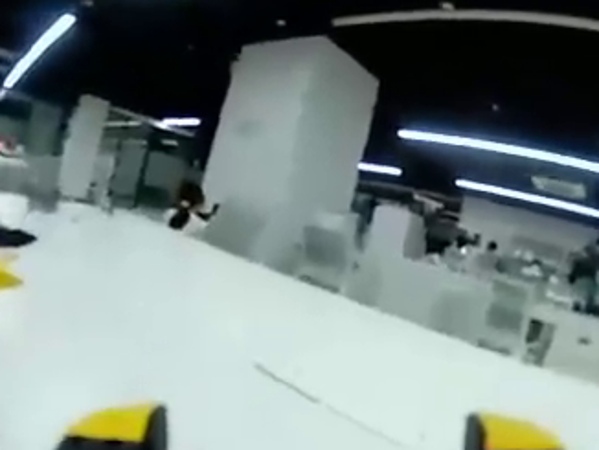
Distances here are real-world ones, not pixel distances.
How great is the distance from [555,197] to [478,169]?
41.66 inches

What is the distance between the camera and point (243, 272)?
1102 mm

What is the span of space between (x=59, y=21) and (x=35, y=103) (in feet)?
5.354

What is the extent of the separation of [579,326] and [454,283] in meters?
1.367

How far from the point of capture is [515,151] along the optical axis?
4.028m

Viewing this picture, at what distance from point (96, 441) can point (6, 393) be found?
0.308 metres

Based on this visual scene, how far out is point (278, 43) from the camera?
11.168 feet

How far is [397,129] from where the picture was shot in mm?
4708

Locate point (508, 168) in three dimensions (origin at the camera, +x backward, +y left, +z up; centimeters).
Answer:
(-425.0, -256.9, 71.3)

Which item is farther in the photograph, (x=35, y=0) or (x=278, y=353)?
(x=35, y=0)

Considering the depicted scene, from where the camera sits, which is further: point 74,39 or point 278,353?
point 74,39

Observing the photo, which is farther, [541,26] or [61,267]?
[541,26]

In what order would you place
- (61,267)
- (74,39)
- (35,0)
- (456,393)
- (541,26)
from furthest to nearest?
(74,39), (35,0), (541,26), (61,267), (456,393)

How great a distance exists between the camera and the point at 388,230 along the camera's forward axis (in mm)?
2699

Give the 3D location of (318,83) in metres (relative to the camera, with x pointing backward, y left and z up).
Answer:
(-3.239, -0.165, 1.244)

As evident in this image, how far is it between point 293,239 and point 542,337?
2.101 metres

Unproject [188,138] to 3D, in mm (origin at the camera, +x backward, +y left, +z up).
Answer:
(-4768, 1436, 1116)

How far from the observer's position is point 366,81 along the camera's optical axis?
12.195 feet

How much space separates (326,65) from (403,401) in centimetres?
326.0

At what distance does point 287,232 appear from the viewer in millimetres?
3219

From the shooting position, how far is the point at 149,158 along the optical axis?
4.982m

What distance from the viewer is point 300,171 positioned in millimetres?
3247

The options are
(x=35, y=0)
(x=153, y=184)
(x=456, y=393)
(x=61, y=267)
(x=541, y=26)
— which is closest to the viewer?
(x=456, y=393)
